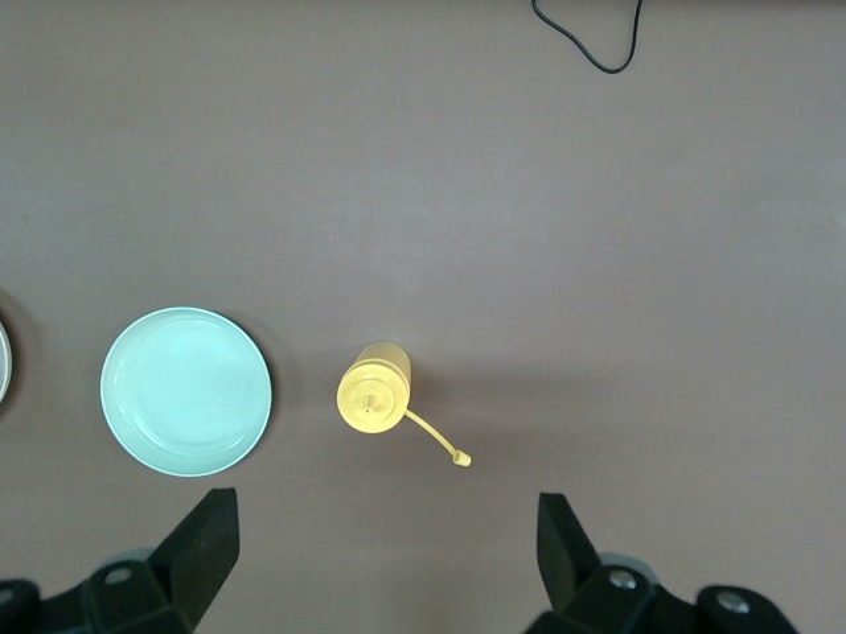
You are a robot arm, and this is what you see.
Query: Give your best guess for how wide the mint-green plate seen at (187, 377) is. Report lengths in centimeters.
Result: The mint-green plate seen at (187, 377): about 19.5 centimeters.
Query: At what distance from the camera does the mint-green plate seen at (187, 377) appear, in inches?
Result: Its depth is about 23.6 inches.
